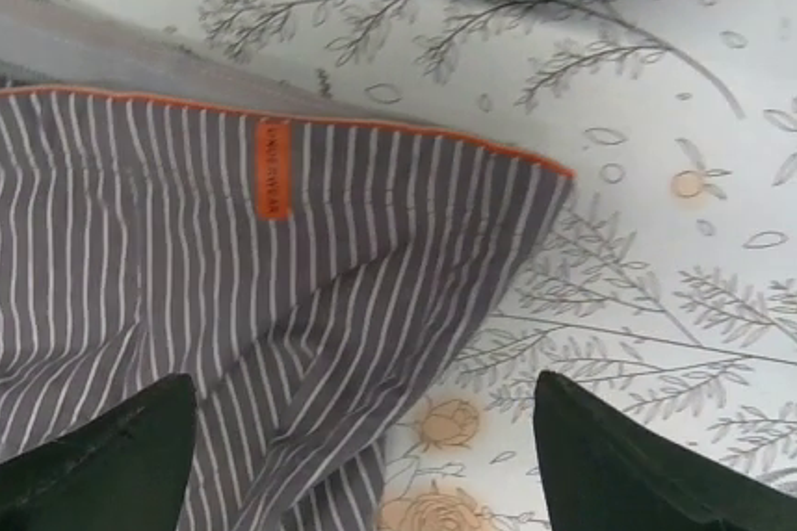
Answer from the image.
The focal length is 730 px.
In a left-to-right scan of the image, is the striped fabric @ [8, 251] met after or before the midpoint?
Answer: before
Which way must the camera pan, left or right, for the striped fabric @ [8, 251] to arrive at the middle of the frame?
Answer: left
